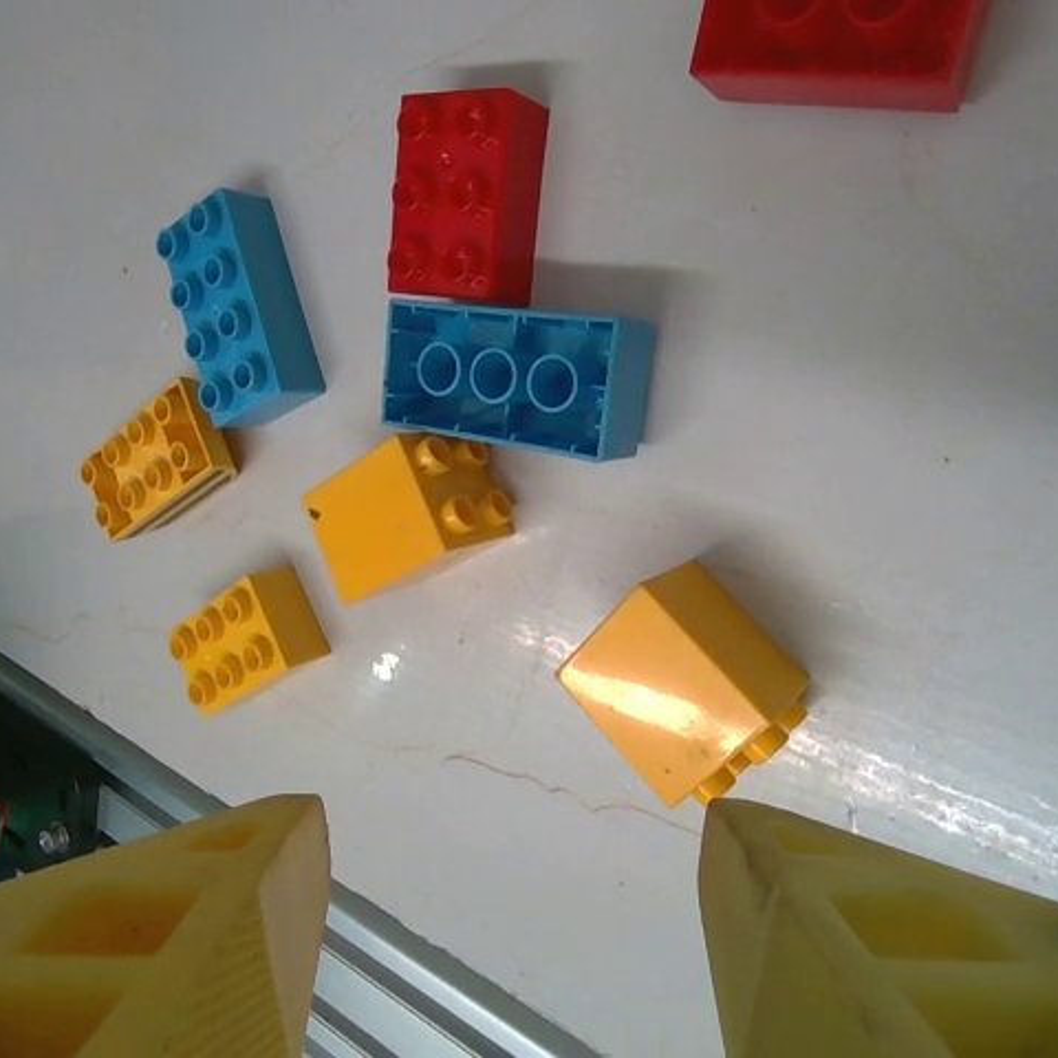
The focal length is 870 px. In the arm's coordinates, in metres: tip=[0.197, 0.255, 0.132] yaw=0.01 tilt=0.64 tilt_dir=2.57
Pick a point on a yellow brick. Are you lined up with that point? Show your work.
Yellow brick: at (686, 677)
Going straight down, the gripper lands at: (796, 622)
Error right in the image ≈ -0.013 m
Error up in the image ≈ -0.007 m
Image right, in the arm's axes = (cos(yaw), sin(yaw)) = (cos(0.01), sin(0.01)) = (1.000, 0.010)
Image up, in the arm's axes = (-sin(yaw), cos(yaw)) = (-0.010, 1.000)
Move = error right × image right + error up × image up = -0.013 × (1.000, 0.010) + (-0.007) × (-0.010, 1.000) = (-0.013, -0.007) m
Target = tip + move = (0.197, 0.255) + (-0.013, -0.007) = (0.184, 0.248) m
Length of the move = √((-0.013)² + (-0.007)²) = 0.015 m
Lined up (within 0.02 m)? 0.015 < 0.02, so yes
